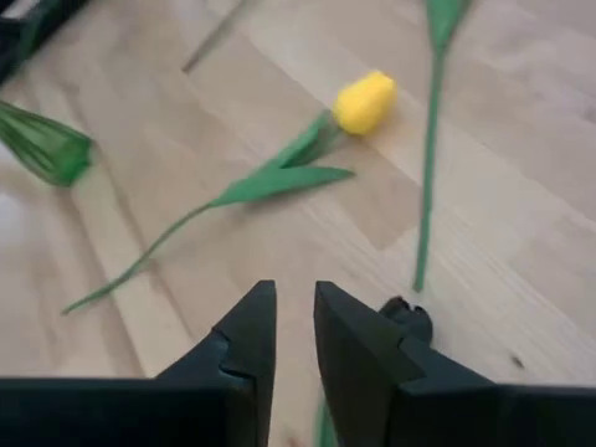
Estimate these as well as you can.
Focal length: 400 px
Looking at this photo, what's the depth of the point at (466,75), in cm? around 29 centimeters
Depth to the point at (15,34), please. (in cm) around 52 centimeters
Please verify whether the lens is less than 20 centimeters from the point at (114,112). no
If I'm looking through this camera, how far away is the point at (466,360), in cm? around 23 centimeters
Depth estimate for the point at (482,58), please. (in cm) around 29 centimeters
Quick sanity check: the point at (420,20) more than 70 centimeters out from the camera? no
